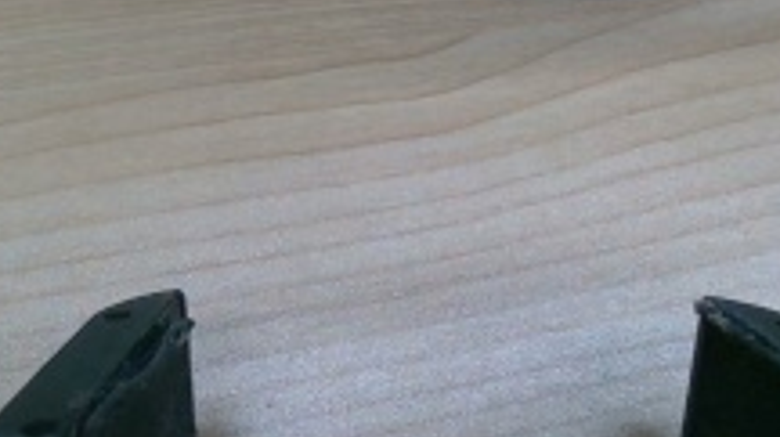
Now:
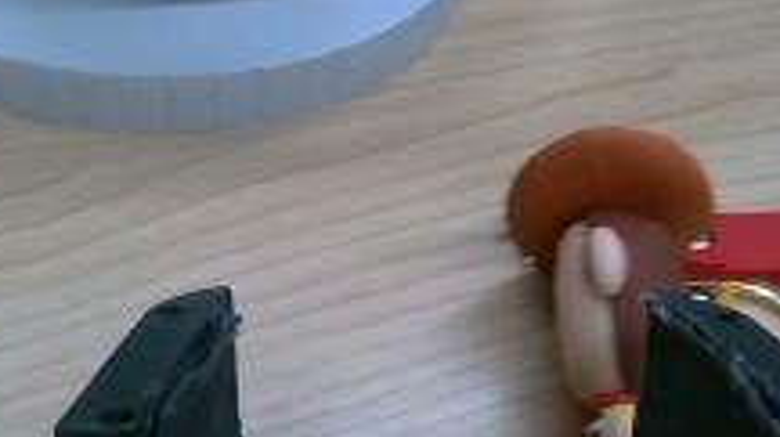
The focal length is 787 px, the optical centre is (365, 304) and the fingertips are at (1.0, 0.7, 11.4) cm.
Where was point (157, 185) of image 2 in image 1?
[564, 57]
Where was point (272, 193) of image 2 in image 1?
[699, 73]
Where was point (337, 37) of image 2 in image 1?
out of view
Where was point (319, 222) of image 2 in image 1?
[761, 110]
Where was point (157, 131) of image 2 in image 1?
out of view
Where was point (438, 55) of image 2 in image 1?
out of view
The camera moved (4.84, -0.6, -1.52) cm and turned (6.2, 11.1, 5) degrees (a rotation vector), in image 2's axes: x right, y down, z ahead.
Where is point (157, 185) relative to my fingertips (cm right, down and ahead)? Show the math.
Same point in image 1: (564, 57)
Lens distortion: small
With the camera's turn undone = (564, 57) rotated by (-6.2, -11.1, -5) degrees = (387, 144)
Disparity in x = 387 - 157 = 230 px
Pixels from centre = 387 - 365 = 22 px
Depth = (focal length * move right - pixels from centre * move ahead) / disparity = (787 * 4.84 - 22 * (-1.52)) / 230 = (3809.08 - (-33.44)) / 230 = 3842.52 / 230 = 16.7 cm
Right of the camera = (x - centre x) * depth / focal length = (157 - 365) * 16.7 / 787 = -4.4 cm
Down from the camera = (y - centre y) * depth / focal length = (185 - 304) * 16.7 / 787 = -2.5 cm
Offset = (right, down, depth) - fingertips = (-4.4, -2.5, 16.7) - (1.0, 0.7, 11.4) = (-5.4, -3.2, 5.3) cm
Between the fingers? no
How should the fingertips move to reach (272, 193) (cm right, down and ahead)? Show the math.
Same point in image 1: (699, 73)
Lens distortion: small
With the camera's turn undone = (699, 73) rotated by (-6.2, -11.1, -5) degrees = (509, 154)
Disparity in x = 509 - 272 = 237 px
Pixels from centre = 509 - 365 = 144 px
Depth = (focal length * move right - pixels from centre * move ahead) / disparity = (787 * 4.84 - 144 * (-1.52)) / 237 = (3809.08 - (-218.88)) / 237 = 4027.96 / 237 = 17.0 cm
Right of the camera = (x - centre x) * depth / focal length = (272 - 365) * 17.0 / 787 = -2.0 cm
Down from the camera = (y - centre y) * depth / focal length = (193 - 304) * 17.0 / 787 = -2.4 cm
Offset = (right, down, depth) - fingertips = (-2.0, -2.4, 17.0) - (1.0, 0.7, 11.4) = (-3.0, -3.1, 5.6) cm
Between the fingers? no
